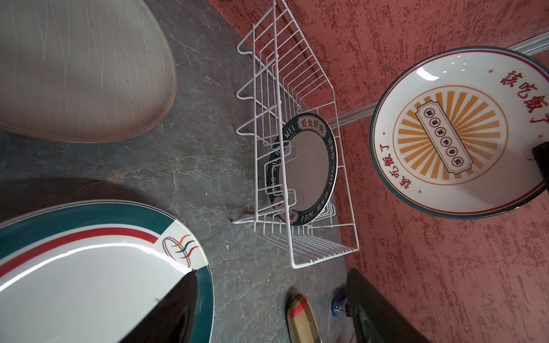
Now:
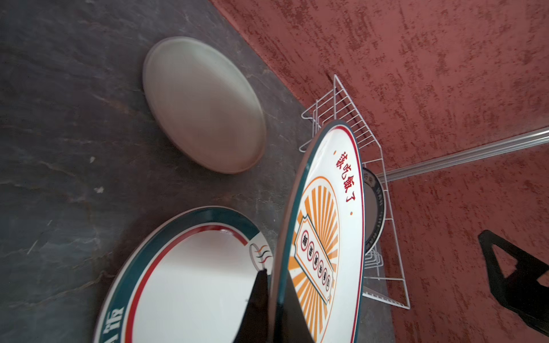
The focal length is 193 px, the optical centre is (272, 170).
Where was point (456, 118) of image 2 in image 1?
[407, 50]
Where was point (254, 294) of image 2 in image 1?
on the gripper
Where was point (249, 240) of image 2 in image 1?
[159, 234]
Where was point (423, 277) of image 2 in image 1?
[369, 212]
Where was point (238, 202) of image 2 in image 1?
[139, 181]
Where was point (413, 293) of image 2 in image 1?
[360, 227]
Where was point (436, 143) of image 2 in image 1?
[386, 80]
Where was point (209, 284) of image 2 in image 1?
[90, 318]
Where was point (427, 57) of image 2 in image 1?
out of view
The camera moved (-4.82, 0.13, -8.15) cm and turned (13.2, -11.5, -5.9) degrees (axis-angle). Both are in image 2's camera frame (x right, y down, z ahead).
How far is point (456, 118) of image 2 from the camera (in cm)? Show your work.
In image 1: (407, 50)
Lens distortion: small, but non-square pixels can throw off triangulation
Depth by eye ≈ 59.9 cm
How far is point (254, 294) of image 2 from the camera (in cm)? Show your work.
In image 1: it moves with the camera, so can't triangulate
Depth by eye ≈ 7.7 cm
